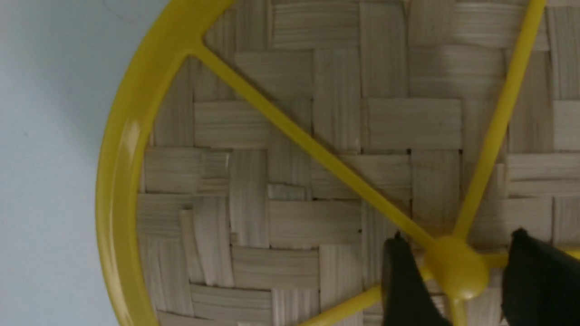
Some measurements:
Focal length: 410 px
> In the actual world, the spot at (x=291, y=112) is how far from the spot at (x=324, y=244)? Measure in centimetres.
About 4.1 centimetres
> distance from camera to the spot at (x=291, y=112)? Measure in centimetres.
About 12.2 centimetres
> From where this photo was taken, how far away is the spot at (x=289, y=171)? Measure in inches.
About 4.9 inches
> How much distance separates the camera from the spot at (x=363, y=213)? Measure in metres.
About 0.121 metres
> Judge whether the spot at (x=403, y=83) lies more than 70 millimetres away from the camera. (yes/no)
Yes
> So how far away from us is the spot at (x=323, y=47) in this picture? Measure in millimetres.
About 121 millimetres
